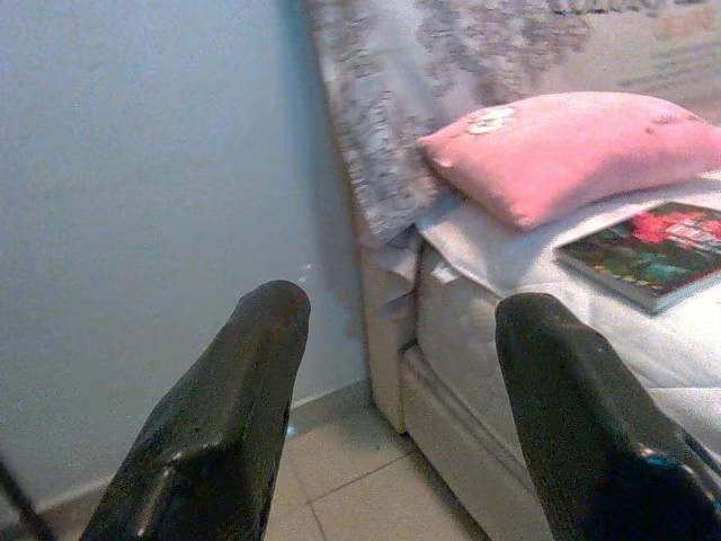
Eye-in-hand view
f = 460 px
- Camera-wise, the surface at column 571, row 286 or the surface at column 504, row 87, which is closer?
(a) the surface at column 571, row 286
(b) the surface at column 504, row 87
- (a) the surface at column 571, row 286
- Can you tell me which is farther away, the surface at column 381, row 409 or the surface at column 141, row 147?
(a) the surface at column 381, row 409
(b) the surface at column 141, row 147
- (a) the surface at column 381, row 409
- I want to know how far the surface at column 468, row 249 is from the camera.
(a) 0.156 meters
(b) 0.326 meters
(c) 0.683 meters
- (c) 0.683 meters
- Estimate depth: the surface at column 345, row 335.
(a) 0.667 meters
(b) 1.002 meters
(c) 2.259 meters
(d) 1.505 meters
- (b) 1.002 meters
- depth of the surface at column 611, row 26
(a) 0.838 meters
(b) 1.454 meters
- (a) 0.838 meters
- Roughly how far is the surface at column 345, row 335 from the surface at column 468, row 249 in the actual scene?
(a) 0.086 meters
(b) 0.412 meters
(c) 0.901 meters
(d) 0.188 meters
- (b) 0.412 meters
